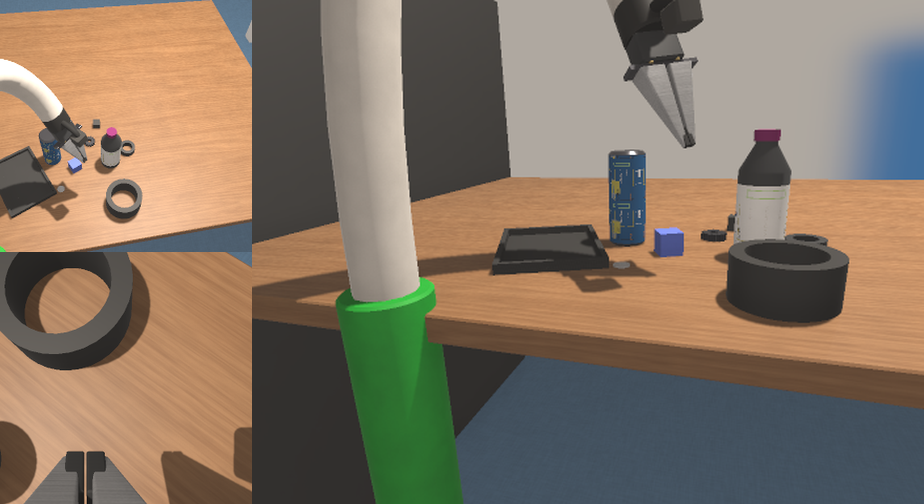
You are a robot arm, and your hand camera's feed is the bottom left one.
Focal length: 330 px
<question>Guess how far the spot at pixel (2, 369) is from the lens. Round it.</question>
<answer>Roughly 0.27 meters</answer>
<question>How far is the spot at pixel (207, 415) from me, looking through this camera? Round it.</question>
<answer>Roughly 0.26 meters</answer>
<question>Estimate the real-world distance between the spot at pixel (42, 374) and the spot at pixel (158, 293). Round it.</question>
<answer>Roughly 0.12 meters</answer>
<question>distance camera the spot at pixel (42, 374)
Round it.</question>
<answer>Roughly 0.27 meters</answer>
<question>If you stretched a string from the spot at pixel (154, 344) straight to the spot at pixel (215, 435), how long would it be? Round it.</question>
<answer>Roughly 0.08 meters</answer>
<question>how far is the spot at pixel (235, 420) from the spot at pixel (207, 415) in real life
Round it.</question>
<answer>Roughly 0.02 meters</answer>
<question>How far is the spot at pixel (215, 435) from me, looking through this camera? Round it.</question>
<answer>Roughly 0.26 meters</answer>
